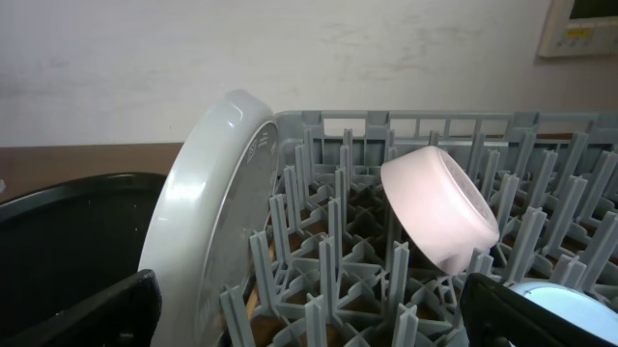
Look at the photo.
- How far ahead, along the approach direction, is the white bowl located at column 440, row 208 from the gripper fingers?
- Close to 13.9 centimetres.
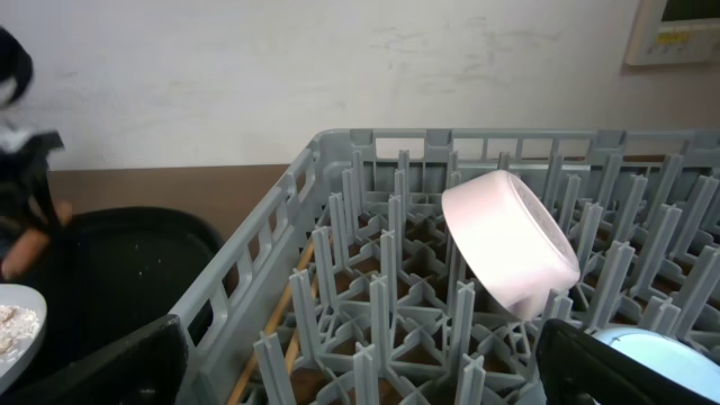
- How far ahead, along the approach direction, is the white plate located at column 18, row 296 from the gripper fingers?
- Close to 20.4 centimetres.
